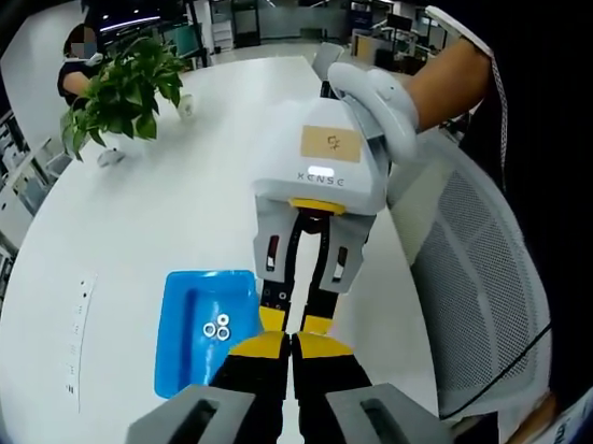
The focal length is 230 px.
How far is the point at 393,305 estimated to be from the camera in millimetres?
287

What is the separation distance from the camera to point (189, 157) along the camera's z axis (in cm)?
51.4

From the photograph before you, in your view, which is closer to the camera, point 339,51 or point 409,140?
point 409,140

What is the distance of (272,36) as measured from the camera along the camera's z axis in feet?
15.932

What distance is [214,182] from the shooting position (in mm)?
448

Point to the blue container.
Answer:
(181,295)

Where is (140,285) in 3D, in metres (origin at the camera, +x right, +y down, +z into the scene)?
(-0.259, 0.104, 0.302)

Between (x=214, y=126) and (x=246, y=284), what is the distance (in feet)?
1.750

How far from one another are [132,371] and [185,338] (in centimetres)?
11.4

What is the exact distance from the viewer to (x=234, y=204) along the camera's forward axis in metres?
0.407

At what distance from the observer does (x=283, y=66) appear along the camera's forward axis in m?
1.112

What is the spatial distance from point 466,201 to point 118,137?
2.774 ft

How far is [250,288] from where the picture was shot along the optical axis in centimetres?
25.8

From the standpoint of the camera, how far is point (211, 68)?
1.256 meters

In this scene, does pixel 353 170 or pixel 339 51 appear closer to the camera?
pixel 353 170

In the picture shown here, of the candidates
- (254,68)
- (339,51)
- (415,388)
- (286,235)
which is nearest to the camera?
(286,235)

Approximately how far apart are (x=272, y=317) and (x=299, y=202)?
4.01 inches

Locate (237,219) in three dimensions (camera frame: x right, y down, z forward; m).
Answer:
(-0.102, -0.004, 0.385)
